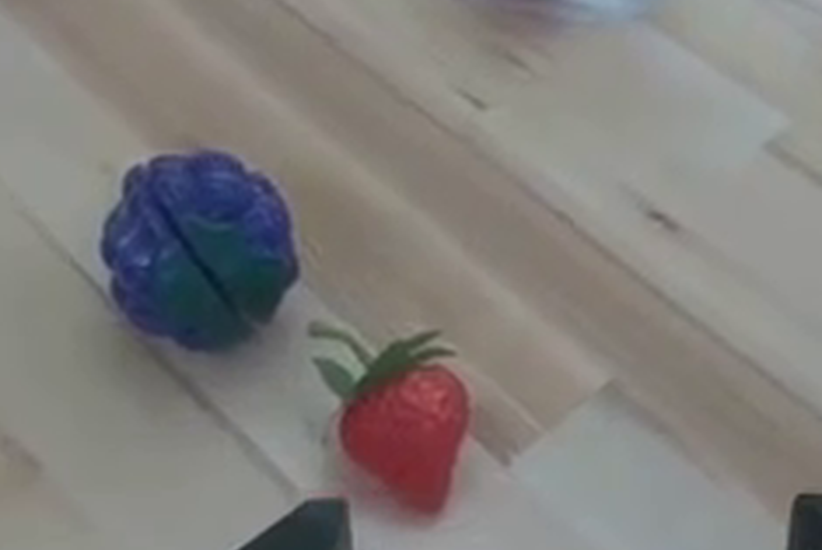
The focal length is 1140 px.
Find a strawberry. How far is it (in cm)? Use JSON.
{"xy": [404, 425], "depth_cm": 27.1}
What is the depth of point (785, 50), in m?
0.421
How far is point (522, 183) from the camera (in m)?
0.362
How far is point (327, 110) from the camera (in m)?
0.372
